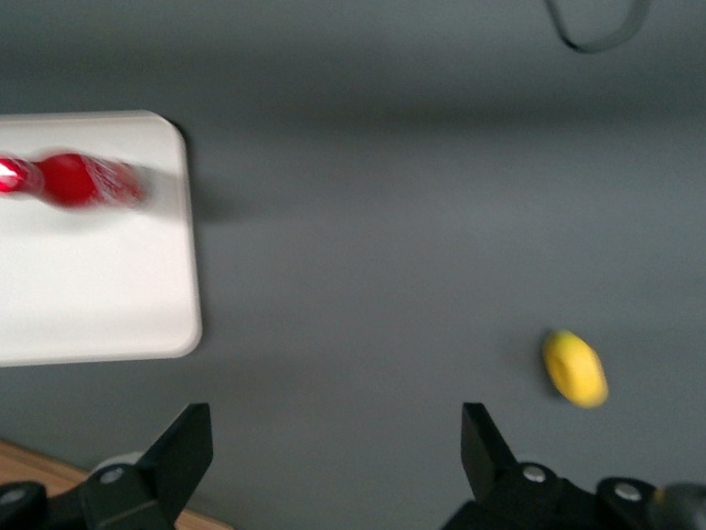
Estimate the true distance between the pale tray at (x=98, y=297) and point (x=207, y=218).
14.9 centimetres
The coke bottle is less than 20 centimetres from camera, true?
nope
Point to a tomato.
not in frame
